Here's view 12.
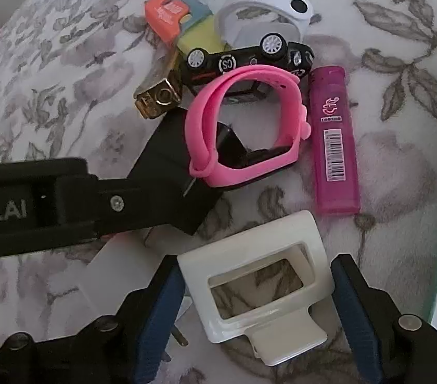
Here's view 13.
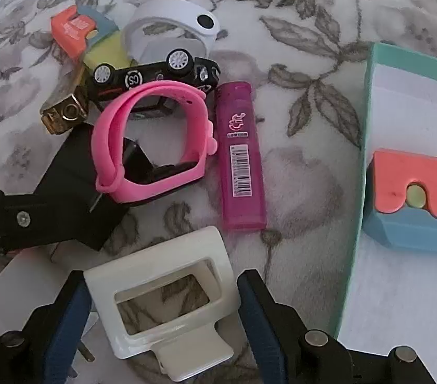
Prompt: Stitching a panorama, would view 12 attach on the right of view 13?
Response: no

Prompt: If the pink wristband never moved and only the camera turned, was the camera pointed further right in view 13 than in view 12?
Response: yes

